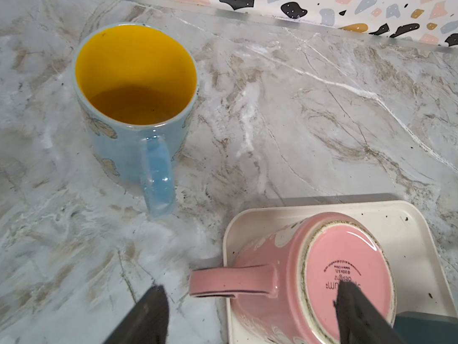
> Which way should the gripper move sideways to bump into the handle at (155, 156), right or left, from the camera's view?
left
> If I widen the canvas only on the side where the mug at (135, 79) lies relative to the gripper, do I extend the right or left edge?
left
